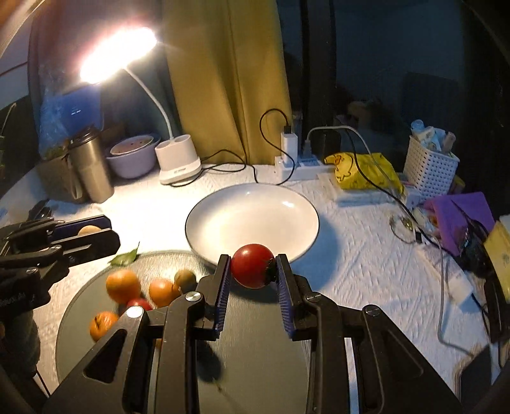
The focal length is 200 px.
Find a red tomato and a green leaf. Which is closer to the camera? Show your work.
Red tomato: at (252, 269), depth ≈ 10.7 cm
Green leaf: at (126, 256), depth ≈ 24.0 cm
Compare the depths: 10.7 < 24.0
Closer: red tomato
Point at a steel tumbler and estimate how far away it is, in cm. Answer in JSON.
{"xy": [91, 166], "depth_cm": 30.2}
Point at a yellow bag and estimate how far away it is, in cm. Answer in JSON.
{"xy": [363, 169], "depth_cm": 28.7}
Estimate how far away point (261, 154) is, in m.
0.443
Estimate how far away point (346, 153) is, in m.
0.323
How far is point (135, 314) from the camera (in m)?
0.062
